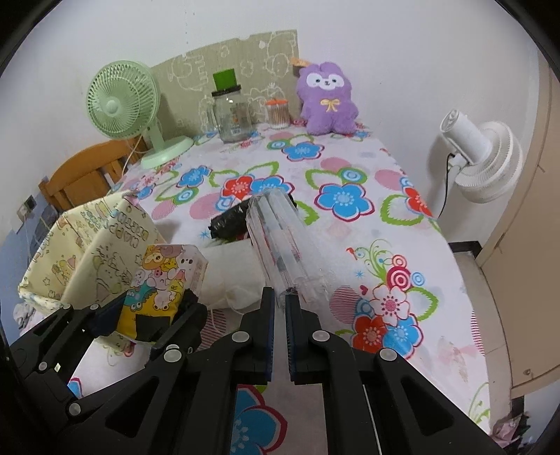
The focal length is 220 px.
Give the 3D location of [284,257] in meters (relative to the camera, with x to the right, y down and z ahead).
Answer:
(0.004, 0.010, 0.129)

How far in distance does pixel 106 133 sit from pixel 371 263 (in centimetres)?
63.9

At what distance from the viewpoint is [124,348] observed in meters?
0.16

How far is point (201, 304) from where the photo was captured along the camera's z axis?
12.8cm

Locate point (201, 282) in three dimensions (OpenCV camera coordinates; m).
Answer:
(-0.054, 0.030, 0.145)

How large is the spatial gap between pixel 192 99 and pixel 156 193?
0.36 metres

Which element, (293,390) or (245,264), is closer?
(293,390)

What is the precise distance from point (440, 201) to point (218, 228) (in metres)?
0.92

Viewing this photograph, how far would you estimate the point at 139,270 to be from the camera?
0.434 ft

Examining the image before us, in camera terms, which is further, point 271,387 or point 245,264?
point 245,264

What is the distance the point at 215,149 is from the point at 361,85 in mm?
448

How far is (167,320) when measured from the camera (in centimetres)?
11.2

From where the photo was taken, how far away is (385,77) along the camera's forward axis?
16.98 inches

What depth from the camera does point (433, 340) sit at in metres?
0.14

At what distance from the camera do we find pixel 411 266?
0.648ft

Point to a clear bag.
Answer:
(280, 242)

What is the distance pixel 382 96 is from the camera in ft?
1.57

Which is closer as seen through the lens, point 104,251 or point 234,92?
point 104,251
